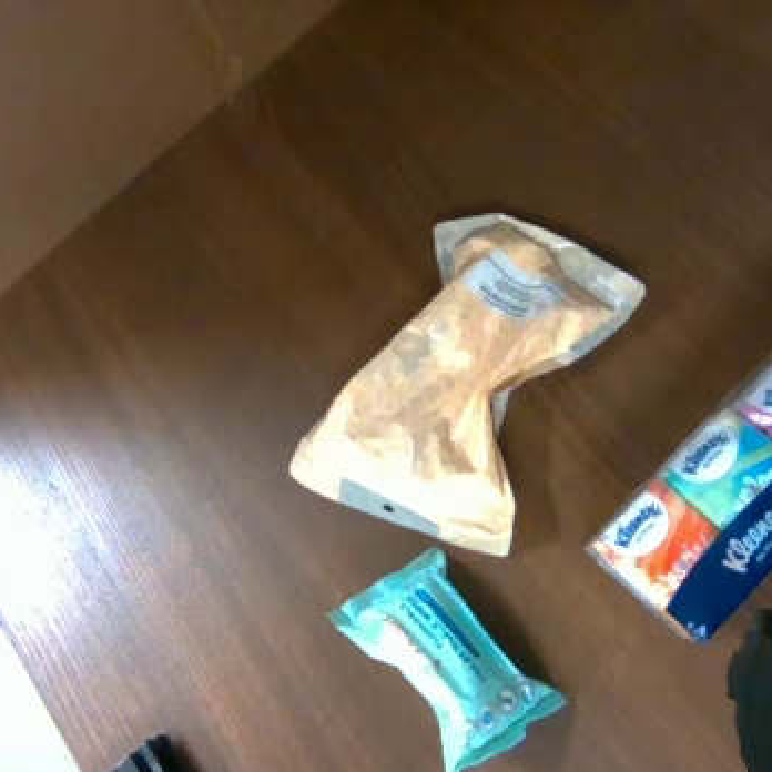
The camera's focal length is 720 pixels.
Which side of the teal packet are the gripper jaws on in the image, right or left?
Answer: left
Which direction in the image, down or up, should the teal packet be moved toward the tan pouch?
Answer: up
